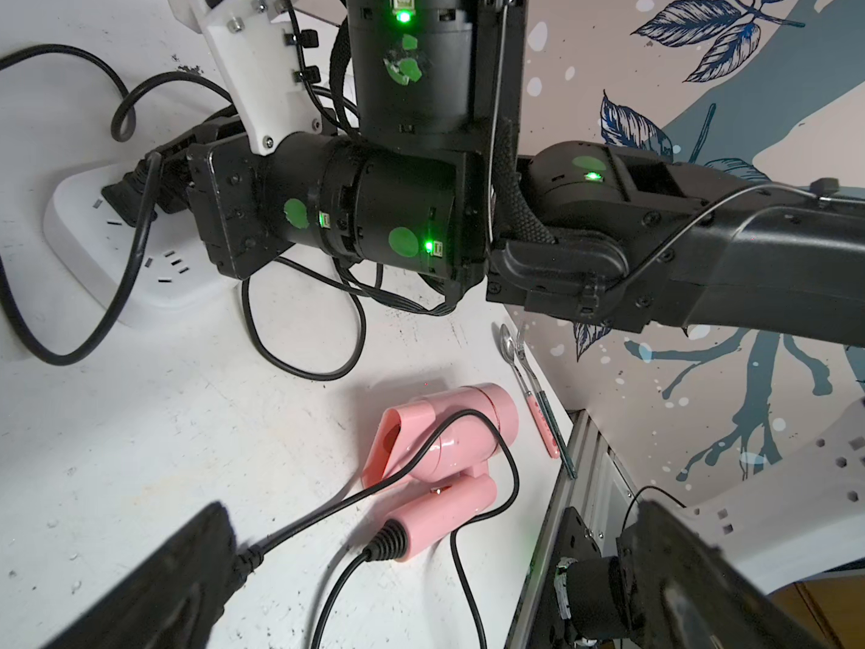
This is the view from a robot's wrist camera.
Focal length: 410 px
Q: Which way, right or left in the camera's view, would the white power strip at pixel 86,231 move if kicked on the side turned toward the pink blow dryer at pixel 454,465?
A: left
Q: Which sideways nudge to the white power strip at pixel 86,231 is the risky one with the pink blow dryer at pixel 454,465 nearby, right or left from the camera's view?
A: right
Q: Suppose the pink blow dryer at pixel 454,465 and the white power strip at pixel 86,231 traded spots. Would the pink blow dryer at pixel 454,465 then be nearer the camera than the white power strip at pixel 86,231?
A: yes
